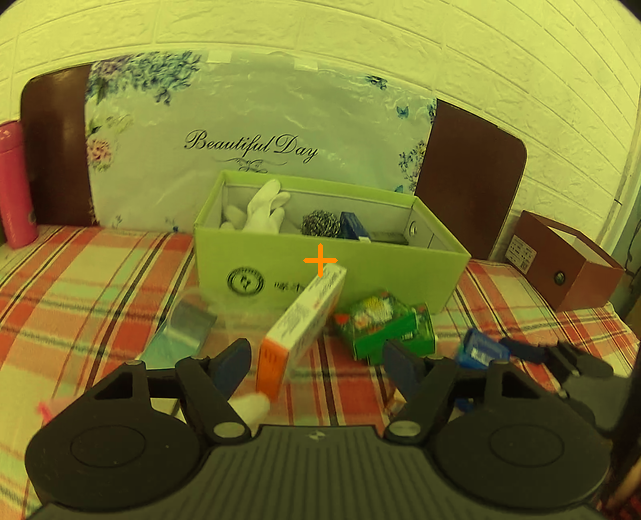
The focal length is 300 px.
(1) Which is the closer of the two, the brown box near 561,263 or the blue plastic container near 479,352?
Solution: blue plastic container
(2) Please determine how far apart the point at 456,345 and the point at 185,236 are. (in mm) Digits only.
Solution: 379
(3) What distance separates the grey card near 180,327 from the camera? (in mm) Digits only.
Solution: 222
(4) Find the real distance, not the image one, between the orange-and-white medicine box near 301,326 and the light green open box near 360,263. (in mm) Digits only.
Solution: 100
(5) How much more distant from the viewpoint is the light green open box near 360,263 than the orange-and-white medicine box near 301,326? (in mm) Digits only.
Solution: 73
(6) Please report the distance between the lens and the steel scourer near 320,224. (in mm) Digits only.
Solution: 359
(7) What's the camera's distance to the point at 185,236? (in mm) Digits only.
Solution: 389
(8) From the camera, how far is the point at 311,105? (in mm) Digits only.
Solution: 332
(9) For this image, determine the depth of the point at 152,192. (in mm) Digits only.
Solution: 364
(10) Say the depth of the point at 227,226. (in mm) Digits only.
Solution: 375
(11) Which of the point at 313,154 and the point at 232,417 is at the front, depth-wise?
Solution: point at 232,417
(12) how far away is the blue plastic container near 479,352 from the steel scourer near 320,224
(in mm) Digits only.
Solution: 230
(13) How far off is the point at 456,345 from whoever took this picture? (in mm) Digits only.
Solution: 309
